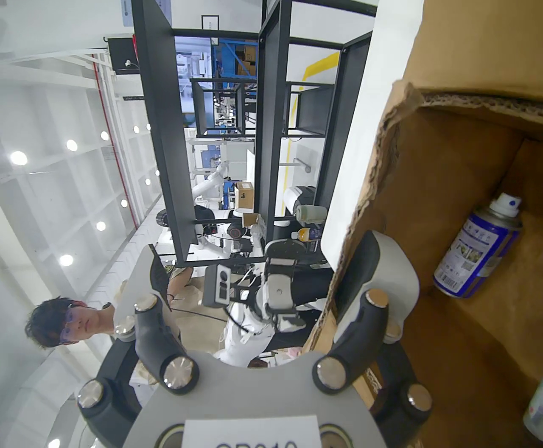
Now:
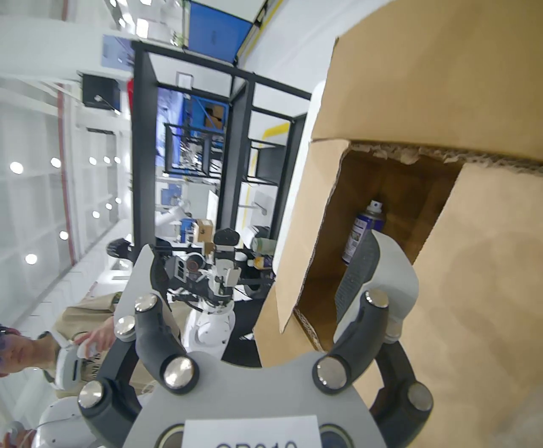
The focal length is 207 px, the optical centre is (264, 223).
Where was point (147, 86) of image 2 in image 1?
[155, 33]
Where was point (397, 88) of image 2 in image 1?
out of view
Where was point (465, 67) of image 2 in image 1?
out of view
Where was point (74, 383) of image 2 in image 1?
hidden
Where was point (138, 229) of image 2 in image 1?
[171, 205]
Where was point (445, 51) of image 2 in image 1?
out of view
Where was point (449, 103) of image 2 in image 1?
out of view
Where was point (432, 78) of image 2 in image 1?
out of view
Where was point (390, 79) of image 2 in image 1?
out of view
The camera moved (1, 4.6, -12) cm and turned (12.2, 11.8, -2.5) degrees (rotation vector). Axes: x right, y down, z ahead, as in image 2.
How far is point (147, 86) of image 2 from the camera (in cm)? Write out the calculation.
Same point in image 1: (155, 33)
Lens distortion: too large to triangulate
Depth by eye ~ 65.9 cm
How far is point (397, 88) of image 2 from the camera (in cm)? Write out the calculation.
Same point in image 1: out of view, so can't triangulate
Depth by eye ~ 15.9 cm
